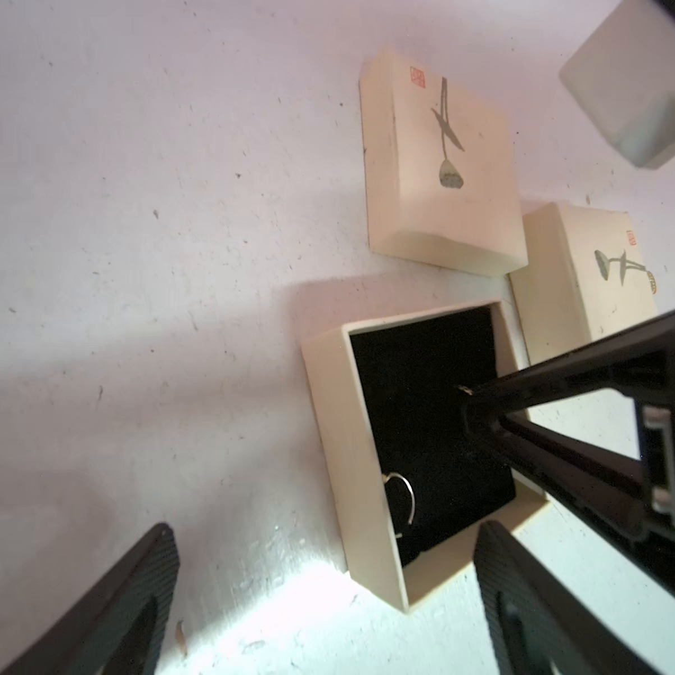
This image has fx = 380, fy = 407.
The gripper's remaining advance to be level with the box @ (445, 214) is 4.5in.
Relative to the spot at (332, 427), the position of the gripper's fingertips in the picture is lower.
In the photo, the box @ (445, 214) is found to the right of the gripper.
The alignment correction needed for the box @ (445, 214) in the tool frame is 2.2in to the right and 2.2in up.
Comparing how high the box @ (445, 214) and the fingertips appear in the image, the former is higher.
